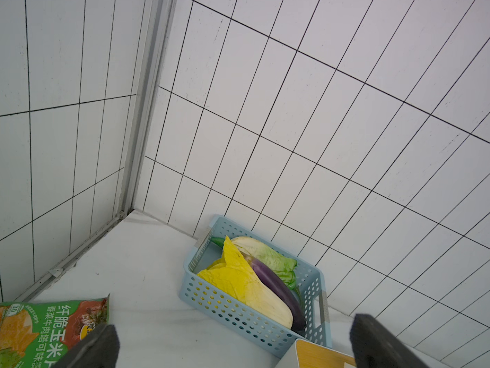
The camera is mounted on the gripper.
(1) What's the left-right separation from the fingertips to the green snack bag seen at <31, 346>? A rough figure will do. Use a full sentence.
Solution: I need to move sideways to line up with the green snack bag seen at <31, 346>, and the move is 238 mm left.
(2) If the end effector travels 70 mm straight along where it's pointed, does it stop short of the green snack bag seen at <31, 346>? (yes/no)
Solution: yes
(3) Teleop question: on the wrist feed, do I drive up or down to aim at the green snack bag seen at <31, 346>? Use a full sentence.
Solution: Pointing the TCP at the green snack bag seen at <31, 346> means moving it in the image down.
